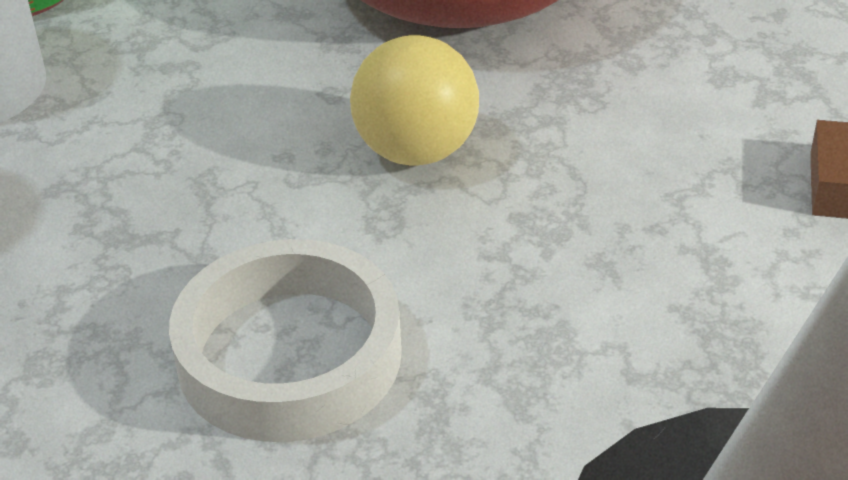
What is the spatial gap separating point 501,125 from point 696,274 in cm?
14.0

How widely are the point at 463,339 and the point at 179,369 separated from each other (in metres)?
0.121

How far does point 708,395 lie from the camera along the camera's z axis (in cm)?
58.2

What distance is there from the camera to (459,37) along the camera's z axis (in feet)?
2.565

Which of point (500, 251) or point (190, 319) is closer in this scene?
point (190, 319)

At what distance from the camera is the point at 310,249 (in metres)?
0.620

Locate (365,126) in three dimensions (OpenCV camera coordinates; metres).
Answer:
(-0.028, -0.054, 0.671)

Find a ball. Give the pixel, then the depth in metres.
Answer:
(414, 100), 0.656 metres

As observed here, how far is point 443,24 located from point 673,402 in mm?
269

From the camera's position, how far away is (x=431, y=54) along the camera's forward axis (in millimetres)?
664

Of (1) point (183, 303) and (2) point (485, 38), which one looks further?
(2) point (485, 38)

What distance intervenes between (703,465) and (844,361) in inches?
3.61

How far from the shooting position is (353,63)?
0.766 metres

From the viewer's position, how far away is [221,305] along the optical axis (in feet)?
2.025

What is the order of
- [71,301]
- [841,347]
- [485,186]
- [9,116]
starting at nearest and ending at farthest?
[841,347] → [71,301] → [485,186] → [9,116]

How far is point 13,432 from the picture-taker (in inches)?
22.77

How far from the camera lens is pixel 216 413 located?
570mm

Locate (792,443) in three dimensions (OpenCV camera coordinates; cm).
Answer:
(7.7, 4.2, 29.6)
